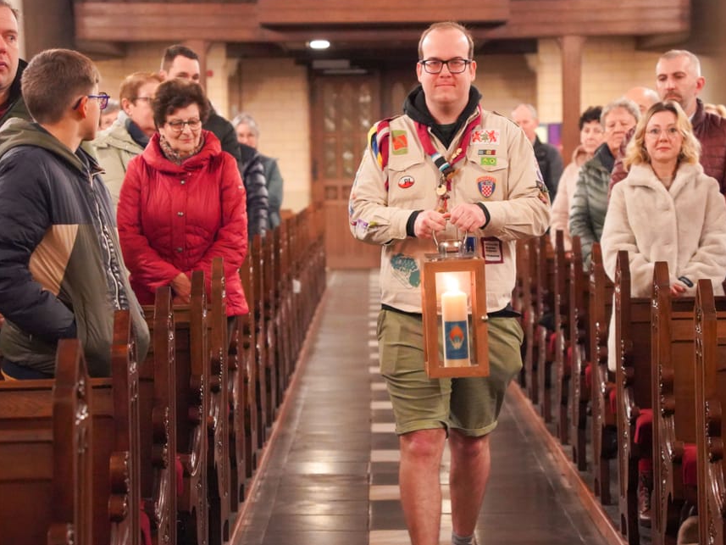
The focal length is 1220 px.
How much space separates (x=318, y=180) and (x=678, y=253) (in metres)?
12.5

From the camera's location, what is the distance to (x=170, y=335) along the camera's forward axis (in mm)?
3350

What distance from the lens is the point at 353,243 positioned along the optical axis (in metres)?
17.2

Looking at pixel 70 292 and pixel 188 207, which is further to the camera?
pixel 188 207

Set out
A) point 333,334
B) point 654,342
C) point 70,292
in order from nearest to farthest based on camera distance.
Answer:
point 70,292 < point 654,342 < point 333,334

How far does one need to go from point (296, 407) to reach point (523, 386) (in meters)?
1.47

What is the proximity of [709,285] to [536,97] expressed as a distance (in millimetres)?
13723

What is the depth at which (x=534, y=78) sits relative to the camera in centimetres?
1681

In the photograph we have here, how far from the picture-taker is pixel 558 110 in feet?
52.3

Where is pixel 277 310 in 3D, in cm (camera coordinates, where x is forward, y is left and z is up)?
(744, 52, -23)

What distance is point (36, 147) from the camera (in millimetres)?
3012

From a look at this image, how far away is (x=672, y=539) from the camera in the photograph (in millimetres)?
3708

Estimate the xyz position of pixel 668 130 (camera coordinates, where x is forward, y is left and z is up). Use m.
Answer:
(4.71, -1.19, 0.55)

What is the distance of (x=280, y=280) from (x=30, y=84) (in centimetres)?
462

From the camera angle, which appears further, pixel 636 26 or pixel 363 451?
pixel 636 26

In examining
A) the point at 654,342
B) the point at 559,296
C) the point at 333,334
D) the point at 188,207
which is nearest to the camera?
the point at 654,342

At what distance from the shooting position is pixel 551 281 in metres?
7.07

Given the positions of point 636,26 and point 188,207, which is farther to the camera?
point 636,26

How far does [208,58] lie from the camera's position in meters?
15.9

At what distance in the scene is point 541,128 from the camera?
15.3 meters

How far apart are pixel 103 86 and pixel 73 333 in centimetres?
1337

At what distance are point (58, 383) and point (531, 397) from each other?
17.6 ft

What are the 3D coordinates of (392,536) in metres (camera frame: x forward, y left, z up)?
(4.62, -0.11, -1.00)
